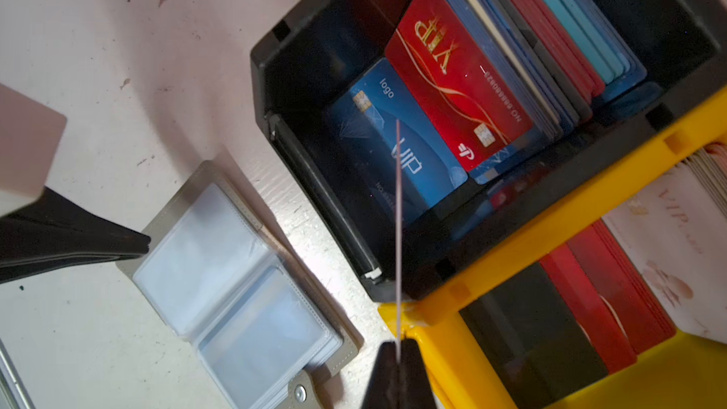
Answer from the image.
Would a person carrying the yellow bin located at (x=707, y=404) over to the red credit card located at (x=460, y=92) have to move it toward the right or the left side of the photo?
left
For the red credit card, the stationary target, which direction must the black bin located at (x=693, y=45) be moved horizontally in the image?
left
Using the red credit card as the baseline, is the black bin located at (x=693, y=45) closer to the camera or farther from it?
closer
When the red credit card is moved to the yellow bin located at (x=707, y=404), is the motion up or down in the image?
down
In the wrist camera image, which vertical direction is the black bin located at (x=693, y=45) from the yellow bin located at (x=707, y=404)? Reply with down or up.
up
